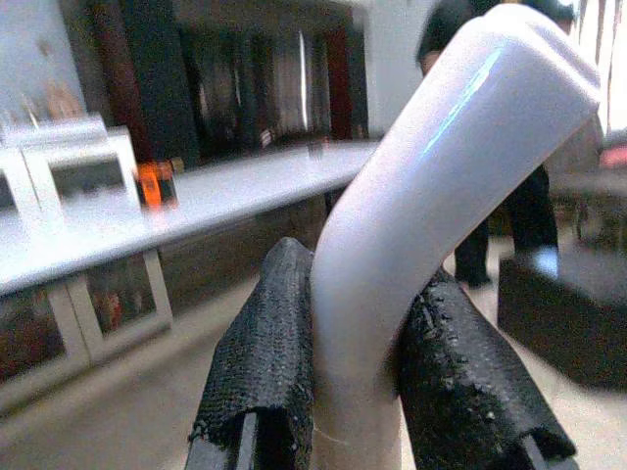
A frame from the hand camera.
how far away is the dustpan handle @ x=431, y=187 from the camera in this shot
Maybe 0.065 m.
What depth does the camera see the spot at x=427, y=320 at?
It's roughly 0.066 m from the lens.
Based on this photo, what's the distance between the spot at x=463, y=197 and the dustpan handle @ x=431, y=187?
About 0.006 m, straight-line.
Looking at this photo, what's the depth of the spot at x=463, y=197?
0.065 m, roughly.
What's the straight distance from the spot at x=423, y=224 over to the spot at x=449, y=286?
0.015 m
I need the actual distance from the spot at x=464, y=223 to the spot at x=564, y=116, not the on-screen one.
The distance is about 0.022 m.
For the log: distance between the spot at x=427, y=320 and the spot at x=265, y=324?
Looks like 0.027 m.
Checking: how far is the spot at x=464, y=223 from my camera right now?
Maybe 0.067 m.
